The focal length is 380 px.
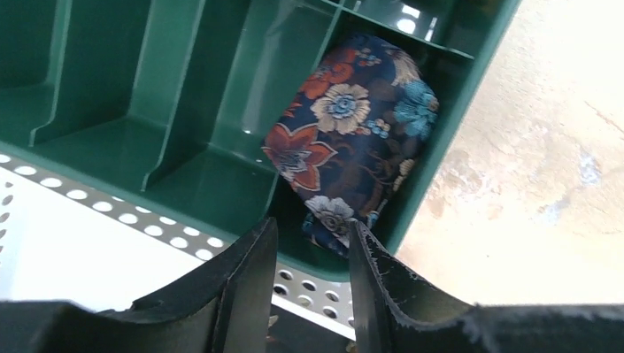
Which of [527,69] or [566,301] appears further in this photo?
[566,301]

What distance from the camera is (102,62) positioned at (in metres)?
0.218

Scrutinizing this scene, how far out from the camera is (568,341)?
1.21 inches

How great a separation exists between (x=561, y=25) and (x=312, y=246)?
18.8 centimetres

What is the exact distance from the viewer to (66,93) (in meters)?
0.202

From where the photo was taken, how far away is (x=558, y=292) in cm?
25.9

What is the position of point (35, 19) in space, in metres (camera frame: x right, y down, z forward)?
(-0.161, -0.092, 0.227)

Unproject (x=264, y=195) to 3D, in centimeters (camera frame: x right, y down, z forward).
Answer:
(-2.8, 1.1, 22.7)

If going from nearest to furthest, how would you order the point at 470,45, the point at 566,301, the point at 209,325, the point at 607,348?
the point at 607,348 → the point at 209,325 → the point at 470,45 → the point at 566,301

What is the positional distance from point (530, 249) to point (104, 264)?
1.029 feet

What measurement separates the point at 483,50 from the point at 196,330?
137mm

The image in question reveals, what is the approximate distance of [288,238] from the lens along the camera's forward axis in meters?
0.191

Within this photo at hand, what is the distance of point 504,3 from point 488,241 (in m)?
0.168

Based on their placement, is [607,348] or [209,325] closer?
[607,348]

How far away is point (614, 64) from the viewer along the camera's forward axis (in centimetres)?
21.0

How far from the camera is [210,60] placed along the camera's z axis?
208 millimetres

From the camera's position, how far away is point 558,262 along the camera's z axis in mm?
253

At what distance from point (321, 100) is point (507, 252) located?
183 mm

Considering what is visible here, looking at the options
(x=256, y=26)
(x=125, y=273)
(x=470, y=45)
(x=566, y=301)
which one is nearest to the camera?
(x=470, y=45)

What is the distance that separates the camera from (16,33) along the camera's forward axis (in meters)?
0.221

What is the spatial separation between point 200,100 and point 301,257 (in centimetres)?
10.5

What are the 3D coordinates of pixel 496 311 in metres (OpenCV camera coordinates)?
(0.016, 0.012, 0.033)

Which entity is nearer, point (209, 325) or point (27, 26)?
point (209, 325)
